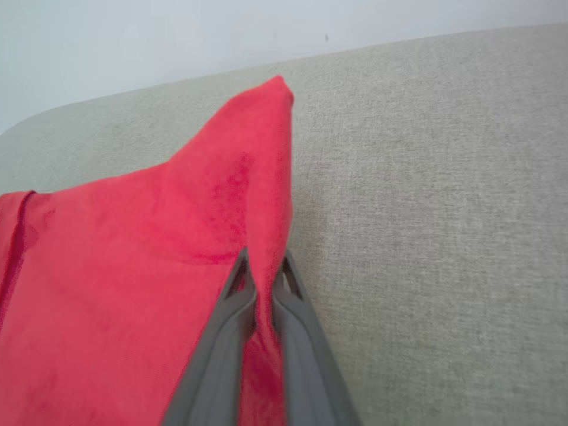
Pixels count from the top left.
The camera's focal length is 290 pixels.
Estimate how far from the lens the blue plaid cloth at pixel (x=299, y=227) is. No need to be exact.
I don't see the blue plaid cloth anywhere in the frame.
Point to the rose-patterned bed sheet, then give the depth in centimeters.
I don't see the rose-patterned bed sheet anywhere in the frame.
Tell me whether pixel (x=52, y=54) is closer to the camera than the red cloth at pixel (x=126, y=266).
nope
